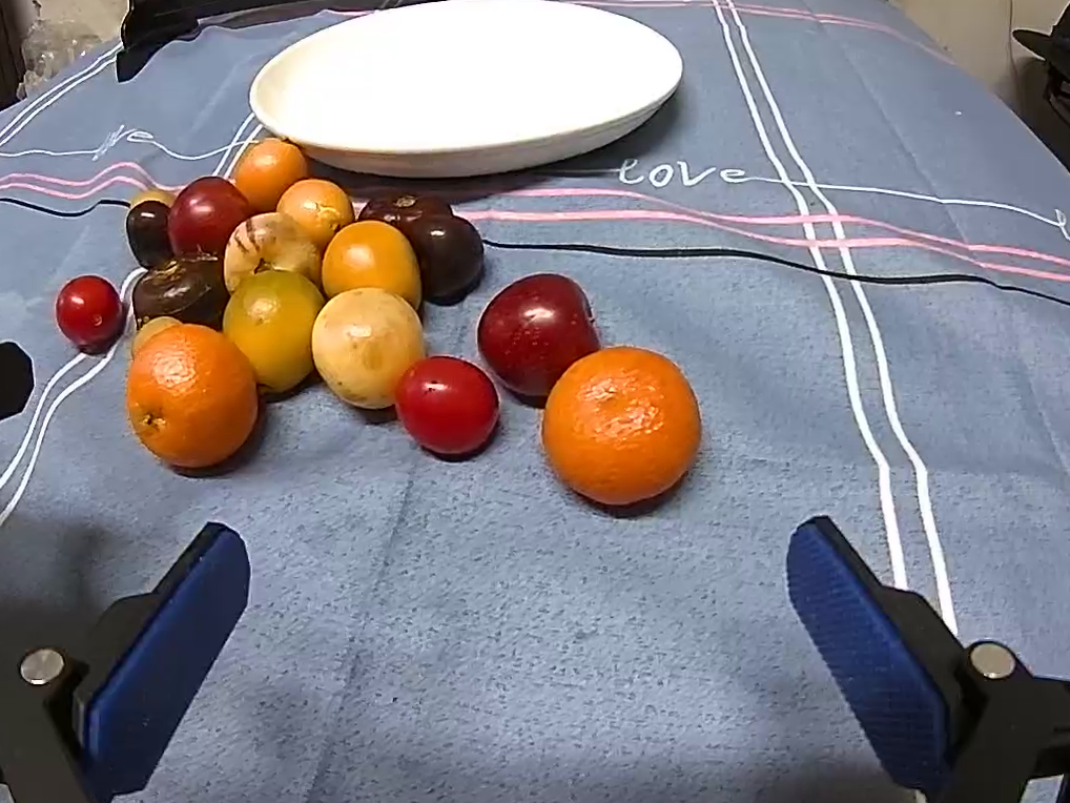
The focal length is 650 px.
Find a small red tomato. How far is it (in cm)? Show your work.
Location: (445, 397)
Edges: (410, 367), (486, 442)
Span in pixels = √((486 - 410)² + (442 - 367)²) = 107 px
Physical span ≈ 3.1 cm
Distance = focal length · physical span / span in pixels = 650 · 3.1 / 107 = 18.8 cm
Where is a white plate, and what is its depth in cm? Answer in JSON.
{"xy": [479, 84], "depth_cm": 38.4}
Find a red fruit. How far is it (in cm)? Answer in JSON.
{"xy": [538, 326], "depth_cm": 19.4}
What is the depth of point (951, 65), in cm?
43.2
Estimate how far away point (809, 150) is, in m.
0.313
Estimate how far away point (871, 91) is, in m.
0.365
